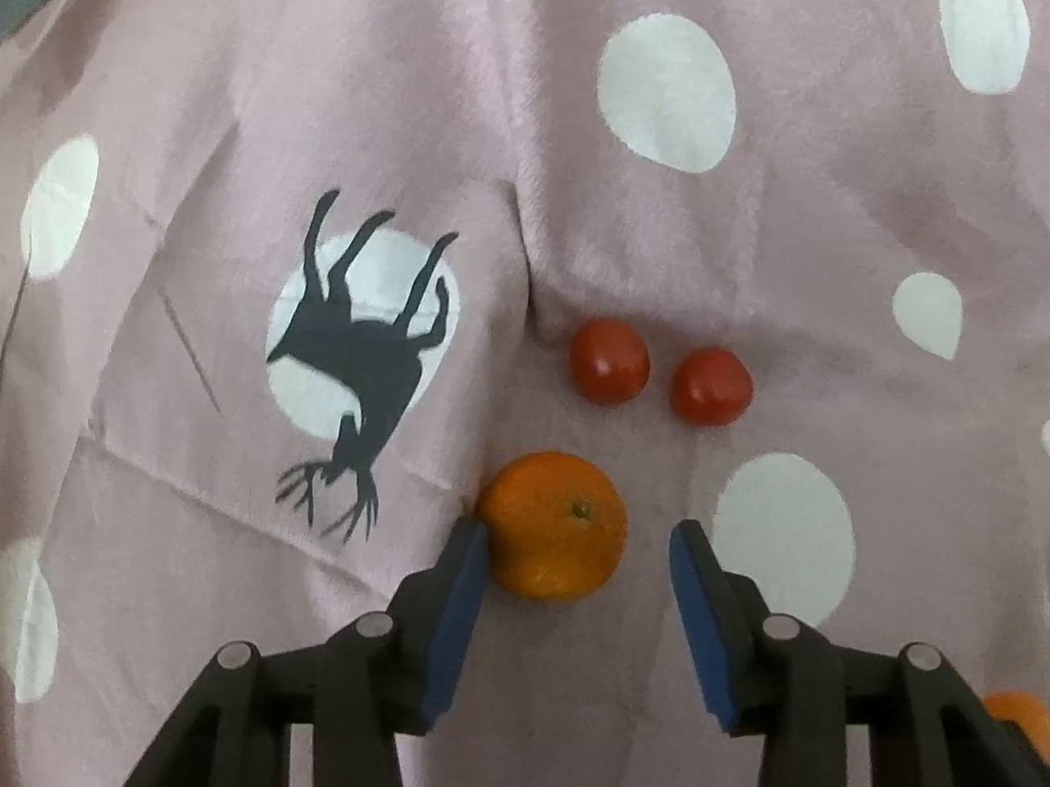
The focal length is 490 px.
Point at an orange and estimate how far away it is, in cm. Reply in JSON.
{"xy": [553, 526], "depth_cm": 11.6}
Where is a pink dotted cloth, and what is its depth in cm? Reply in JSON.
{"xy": [666, 222], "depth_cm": 16.3}
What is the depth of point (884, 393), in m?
0.192
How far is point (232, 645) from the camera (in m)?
0.065
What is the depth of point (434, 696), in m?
0.068
